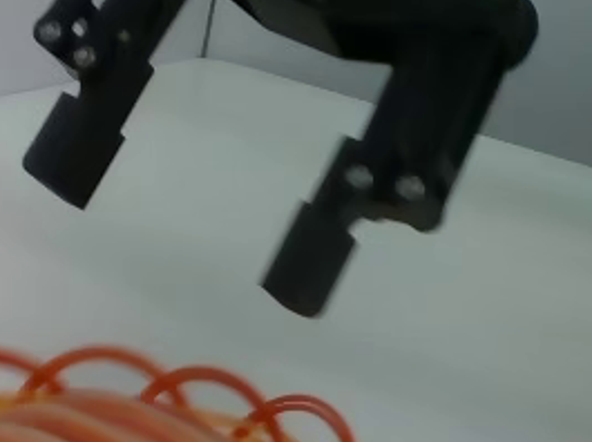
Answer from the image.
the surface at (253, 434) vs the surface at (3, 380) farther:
the surface at (3, 380)
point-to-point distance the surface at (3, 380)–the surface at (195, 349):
7.3 centimeters
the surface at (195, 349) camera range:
47.3 centimeters
